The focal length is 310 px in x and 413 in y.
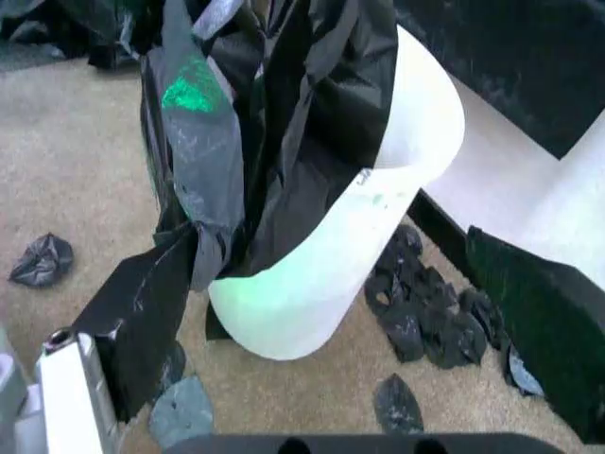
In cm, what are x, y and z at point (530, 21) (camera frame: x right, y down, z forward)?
(27.8, -18.8, 36.4)

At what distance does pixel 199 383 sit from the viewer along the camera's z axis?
1.171 ft

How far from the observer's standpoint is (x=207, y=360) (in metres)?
0.376

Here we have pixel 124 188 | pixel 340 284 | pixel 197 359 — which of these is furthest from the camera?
pixel 124 188

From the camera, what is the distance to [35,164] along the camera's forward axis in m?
0.469

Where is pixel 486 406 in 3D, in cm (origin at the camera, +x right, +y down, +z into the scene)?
(26.5, 18.8, 43.0)

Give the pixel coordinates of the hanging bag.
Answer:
(246,142)

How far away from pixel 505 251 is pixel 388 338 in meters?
0.374

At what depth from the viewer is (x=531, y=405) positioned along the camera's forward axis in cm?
44.5

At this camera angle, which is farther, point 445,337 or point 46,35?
point 46,35

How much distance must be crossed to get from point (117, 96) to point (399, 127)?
54.1 centimetres

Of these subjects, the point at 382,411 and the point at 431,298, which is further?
the point at 431,298

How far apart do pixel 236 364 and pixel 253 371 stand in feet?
0.072

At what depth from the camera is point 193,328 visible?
39.4cm

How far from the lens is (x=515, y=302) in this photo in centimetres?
9.4

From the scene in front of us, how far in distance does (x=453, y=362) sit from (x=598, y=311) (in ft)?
1.404

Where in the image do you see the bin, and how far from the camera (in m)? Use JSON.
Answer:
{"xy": [378, 227], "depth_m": 0.239}

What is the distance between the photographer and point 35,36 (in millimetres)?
581

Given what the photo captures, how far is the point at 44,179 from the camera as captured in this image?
0.460 m
